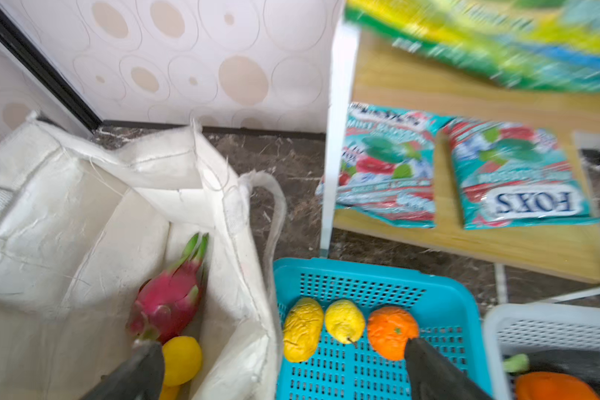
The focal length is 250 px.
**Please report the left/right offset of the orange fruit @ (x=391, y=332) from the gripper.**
The left-right offset of the orange fruit @ (x=391, y=332) with respect to the end effector is 145 mm to the right.

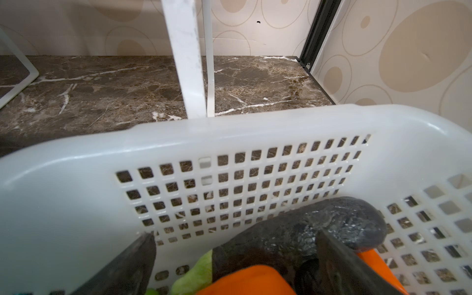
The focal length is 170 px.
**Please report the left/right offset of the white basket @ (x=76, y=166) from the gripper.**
The left-right offset of the white basket @ (x=76, y=166) with respect to the end effector is 71 mm to the left.

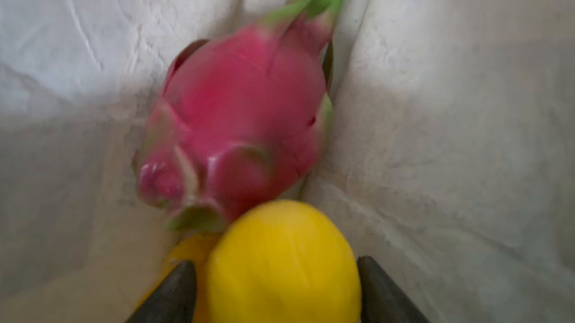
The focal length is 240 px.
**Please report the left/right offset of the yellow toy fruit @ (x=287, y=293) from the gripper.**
The left-right offset of the yellow toy fruit @ (x=287, y=293) with respect to the end effector is 4 mm to the right.

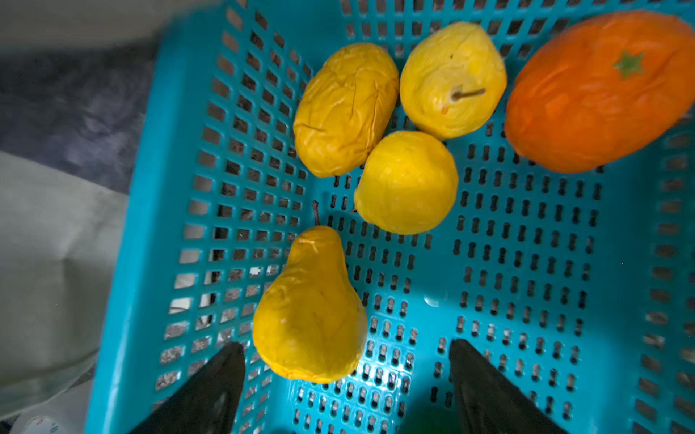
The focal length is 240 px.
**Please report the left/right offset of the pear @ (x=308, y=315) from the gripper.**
The left-right offset of the pear @ (x=308, y=315) with respect to the end effector is 17 mm to the left.

